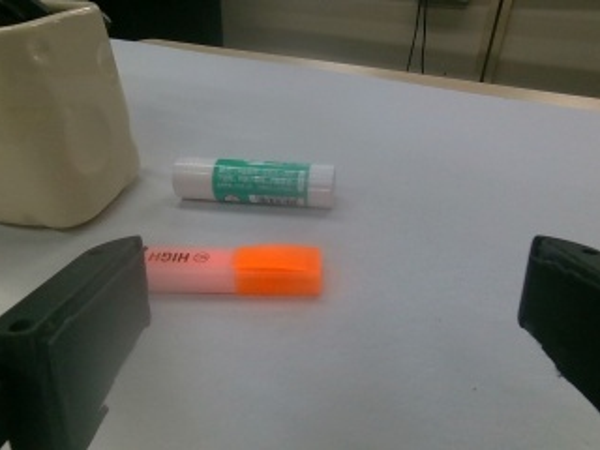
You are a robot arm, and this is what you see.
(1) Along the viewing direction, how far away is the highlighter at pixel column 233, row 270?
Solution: 18.4 centimetres
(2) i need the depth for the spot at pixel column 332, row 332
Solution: 17.2 centimetres
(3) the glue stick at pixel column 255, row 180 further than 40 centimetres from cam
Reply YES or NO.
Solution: NO
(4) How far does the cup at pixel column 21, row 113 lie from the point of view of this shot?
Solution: 18.3 centimetres
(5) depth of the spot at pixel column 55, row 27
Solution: 18.4 centimetres
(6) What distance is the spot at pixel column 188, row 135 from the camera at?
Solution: 33.1 centimetres
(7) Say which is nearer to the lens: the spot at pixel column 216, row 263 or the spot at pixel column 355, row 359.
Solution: the spot at pixel column 355, row 359
